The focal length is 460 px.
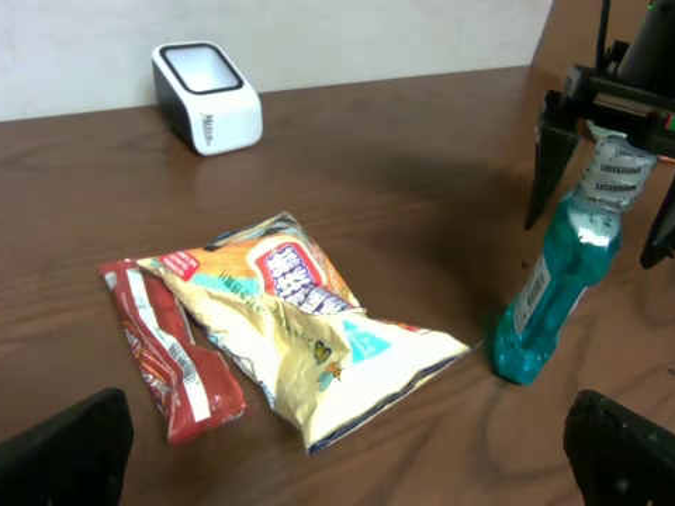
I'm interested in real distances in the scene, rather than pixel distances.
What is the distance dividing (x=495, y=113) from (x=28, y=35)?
65.5 centimetres

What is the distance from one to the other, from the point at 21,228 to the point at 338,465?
1.080 ft

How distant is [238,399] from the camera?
263 mm

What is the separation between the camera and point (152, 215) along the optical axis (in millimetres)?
426

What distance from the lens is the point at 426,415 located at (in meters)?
0.300

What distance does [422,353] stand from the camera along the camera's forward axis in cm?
28.6

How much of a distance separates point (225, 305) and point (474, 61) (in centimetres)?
80.0

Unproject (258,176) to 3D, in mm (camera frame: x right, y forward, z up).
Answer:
(-87, 503, 84)

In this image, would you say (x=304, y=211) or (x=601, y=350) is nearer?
(x=601, y=350)

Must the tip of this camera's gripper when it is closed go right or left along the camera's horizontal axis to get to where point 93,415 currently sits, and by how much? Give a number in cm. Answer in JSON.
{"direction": "left", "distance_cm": 4.8}

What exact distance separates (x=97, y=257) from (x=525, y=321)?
1.089ft

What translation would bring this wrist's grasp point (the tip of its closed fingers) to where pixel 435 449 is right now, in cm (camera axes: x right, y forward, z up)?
(6.0, 18.7, -8.8)

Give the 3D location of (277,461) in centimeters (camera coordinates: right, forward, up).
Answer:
(-3.5, 26.4, -12.1)

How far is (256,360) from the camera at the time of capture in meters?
0.296

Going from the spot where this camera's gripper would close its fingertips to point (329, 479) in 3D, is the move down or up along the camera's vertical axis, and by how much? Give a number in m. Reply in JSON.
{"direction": "down", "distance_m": 0.096}

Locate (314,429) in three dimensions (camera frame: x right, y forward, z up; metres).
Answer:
(-0.012, 0.235, -0.091)

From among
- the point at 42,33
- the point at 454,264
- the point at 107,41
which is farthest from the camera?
the point at 107,41

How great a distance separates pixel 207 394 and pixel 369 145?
0.422 m

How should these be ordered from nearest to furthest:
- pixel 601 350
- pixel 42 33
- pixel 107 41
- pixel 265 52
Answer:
pixel 601 350 < pixel 42 33 < pixel 107 41 < pixel 265 52

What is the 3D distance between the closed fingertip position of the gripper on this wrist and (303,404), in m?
0.157

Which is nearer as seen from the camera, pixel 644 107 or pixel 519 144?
pixel 644 107

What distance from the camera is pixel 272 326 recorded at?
29.9 centimetres

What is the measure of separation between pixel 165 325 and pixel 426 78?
73.2cm

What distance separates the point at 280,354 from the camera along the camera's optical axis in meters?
0.293

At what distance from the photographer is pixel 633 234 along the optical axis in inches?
20.33

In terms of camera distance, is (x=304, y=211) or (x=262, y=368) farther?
(x=304, y=211)

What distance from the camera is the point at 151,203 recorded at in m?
0.441
